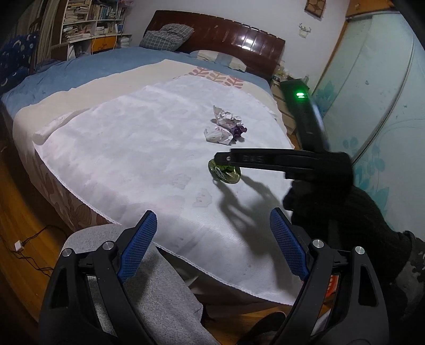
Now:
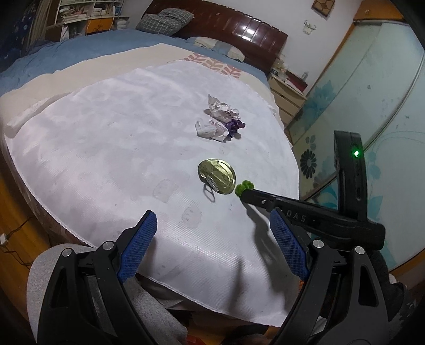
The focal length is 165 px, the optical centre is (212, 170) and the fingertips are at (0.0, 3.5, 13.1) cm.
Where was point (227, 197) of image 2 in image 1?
[233, 185]
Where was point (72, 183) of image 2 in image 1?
[103, 179]
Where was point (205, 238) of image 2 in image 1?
[215, 215]
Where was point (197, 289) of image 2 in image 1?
[209, 260]
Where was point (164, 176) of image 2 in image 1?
[179, 171]
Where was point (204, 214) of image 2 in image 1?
[214, 197]
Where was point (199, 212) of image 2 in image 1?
[209, 196]
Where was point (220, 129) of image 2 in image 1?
[225, 134]
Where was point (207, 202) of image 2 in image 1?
[216, 189]
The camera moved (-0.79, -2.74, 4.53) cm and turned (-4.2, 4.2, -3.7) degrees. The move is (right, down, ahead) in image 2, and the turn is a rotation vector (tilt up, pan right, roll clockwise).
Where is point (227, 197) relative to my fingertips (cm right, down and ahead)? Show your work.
Same point in image 1: (233, 185)
Lens distortion: small
With the camera's turn undone = (233, 185) rotated by (4.2, -4.2, 3.7) degrees = (220, 174)
Parallax in y = 174 - 197 = -23 px
Pixels from centre = 174 - 170 = 4 px
Depth = (focal length × move down - pixels from centre × move ahead) / parallax = (165 × (-2.74) - 4 × 4.53) / (-23) = (-452.1 - 18.12) / (-23) = -470.22 / (-23) = 20.4 cm
Right of the camera = (x - centre x) × depth / focal length = (227 - 212) × 20.4 / 165 = 1.9 cm
Down from the camera = (y - centre y) × depth / focal length = (197 - 170) × 20.4 / 165 = 3.3 cm
From the fingertips = (right, down, depth) - fingertips = (1.9, 3.3, 20.4) - (0.0, 3.5, 13.1) = (1.9, -0.2, 7.3) cm
Between the fingers? no
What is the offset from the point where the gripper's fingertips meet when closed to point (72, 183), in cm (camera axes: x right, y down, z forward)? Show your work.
Same point in image 1: (103, 179)
Lens distortion: too large to triangulate
Depth ≈ 12.8 cm
Right of the camera ≈ -15.0 cm
Down from the camera ≈ 1.4 cm
From the fingertips = (right, down, depth) - fingertips = (-15.0, 1.4, 12.8) - (0.0, 3.5, 13.1) = (-15.0, -2.1, -0.3) cm
Between the fingers? no
